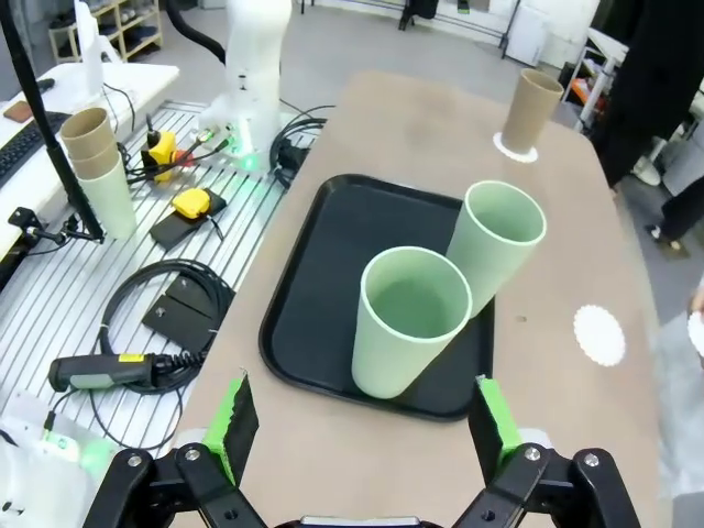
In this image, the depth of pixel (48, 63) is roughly 219.8 cm.
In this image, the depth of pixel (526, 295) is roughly 51.3 cm.
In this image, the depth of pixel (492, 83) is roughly 285.3 cm.
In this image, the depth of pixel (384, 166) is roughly 63.7 cm.
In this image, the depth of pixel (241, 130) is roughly 76.6 cm.
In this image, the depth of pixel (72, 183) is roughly 46.6 cm.
